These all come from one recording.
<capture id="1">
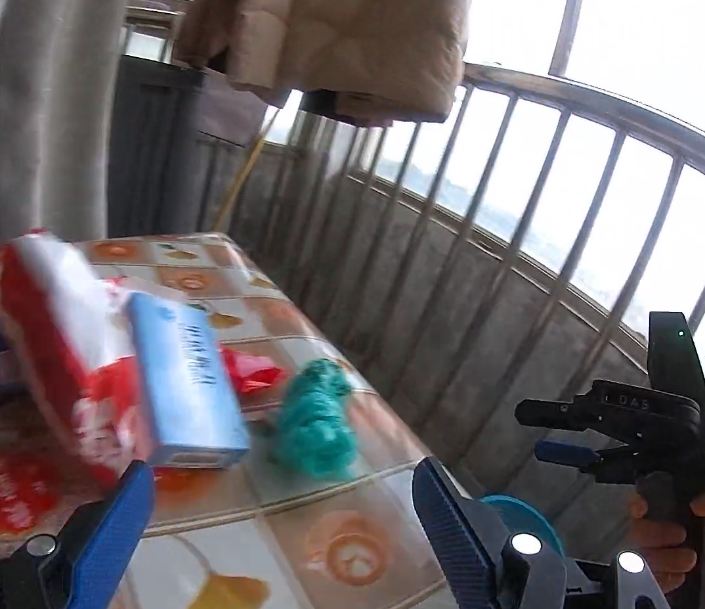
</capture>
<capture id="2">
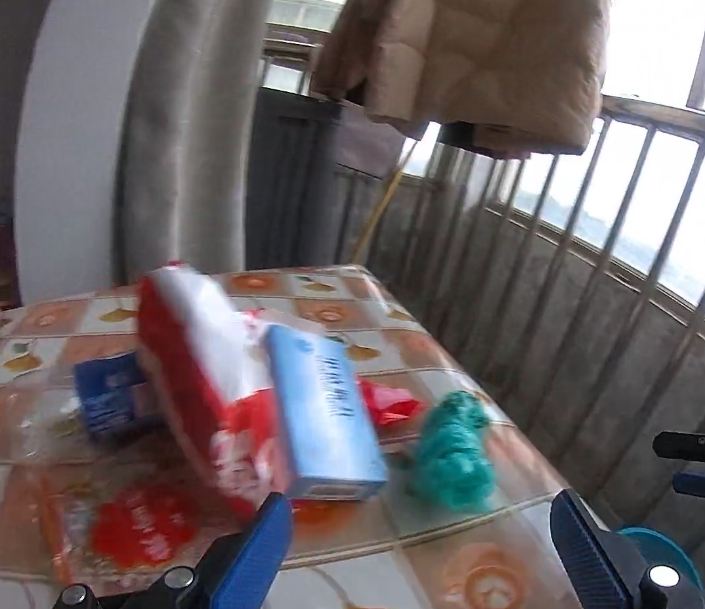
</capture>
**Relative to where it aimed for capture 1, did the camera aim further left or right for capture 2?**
Left.

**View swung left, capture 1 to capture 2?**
Yes.

